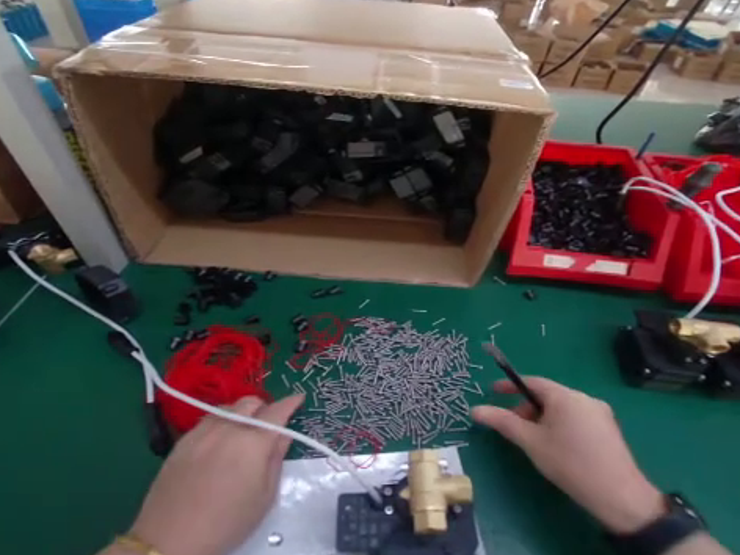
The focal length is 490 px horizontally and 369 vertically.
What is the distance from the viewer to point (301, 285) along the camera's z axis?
0.53 meters

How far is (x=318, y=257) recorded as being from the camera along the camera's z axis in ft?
1.83

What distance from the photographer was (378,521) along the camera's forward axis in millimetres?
313

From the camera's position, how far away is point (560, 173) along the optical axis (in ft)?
2.00

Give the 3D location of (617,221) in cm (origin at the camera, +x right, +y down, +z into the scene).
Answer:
(28.5, -8.7, 54.9)

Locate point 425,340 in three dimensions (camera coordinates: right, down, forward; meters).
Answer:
(0.053, 0.078, 0.478)

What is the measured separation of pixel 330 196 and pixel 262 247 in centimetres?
13.3

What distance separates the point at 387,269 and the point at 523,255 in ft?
0.49

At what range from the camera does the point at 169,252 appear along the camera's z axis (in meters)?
0.55

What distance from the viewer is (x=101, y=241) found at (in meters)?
0.49

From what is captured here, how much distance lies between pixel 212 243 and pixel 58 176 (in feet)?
0.61

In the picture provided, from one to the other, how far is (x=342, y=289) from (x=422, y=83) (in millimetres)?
283

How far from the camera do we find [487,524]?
1.180ft

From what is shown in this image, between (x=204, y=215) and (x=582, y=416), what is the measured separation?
49.6cm

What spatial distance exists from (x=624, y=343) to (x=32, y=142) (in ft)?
1.86

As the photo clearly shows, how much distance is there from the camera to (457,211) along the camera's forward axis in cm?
56.9

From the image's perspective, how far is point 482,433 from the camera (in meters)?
0.41

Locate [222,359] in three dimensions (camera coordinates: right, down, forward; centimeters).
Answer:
(-12.9, 9.3, 44.3)
